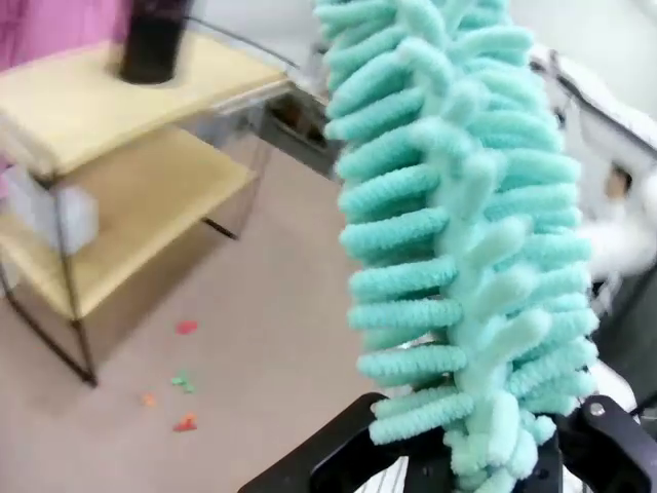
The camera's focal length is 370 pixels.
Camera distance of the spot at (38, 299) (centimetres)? The depth is 45.3 centimetres.
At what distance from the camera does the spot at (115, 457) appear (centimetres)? The depth is 37.4 centimetres.
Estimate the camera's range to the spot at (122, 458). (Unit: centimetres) Its depth is about 37.9 centimetres.
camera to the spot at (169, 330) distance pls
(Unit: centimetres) I'd estimate 58.5 centimetres.
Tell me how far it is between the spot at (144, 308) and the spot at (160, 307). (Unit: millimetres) It comes to 33 millimetres.
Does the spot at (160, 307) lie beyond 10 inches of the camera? Yes
